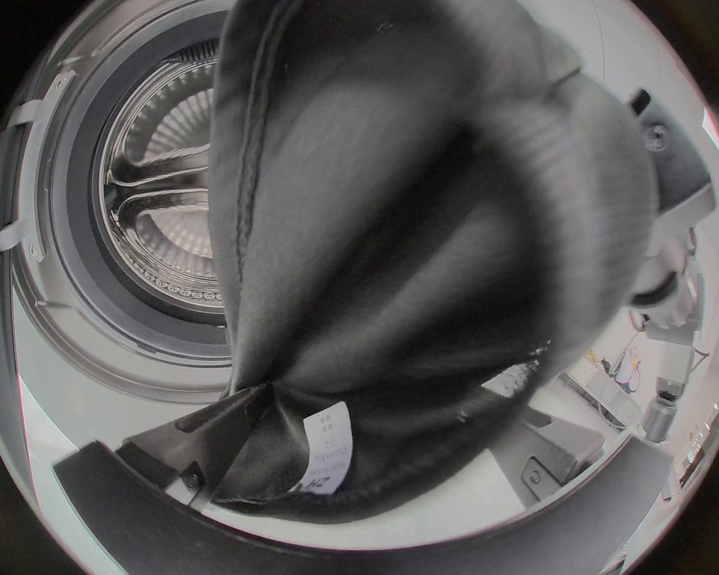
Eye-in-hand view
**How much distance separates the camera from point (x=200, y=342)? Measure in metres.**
0.148 m, roughly.

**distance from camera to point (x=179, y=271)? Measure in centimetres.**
Depth: 31.4 cm.

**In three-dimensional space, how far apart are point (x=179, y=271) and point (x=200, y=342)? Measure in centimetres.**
Roughly 29.1 cm in a straight line.

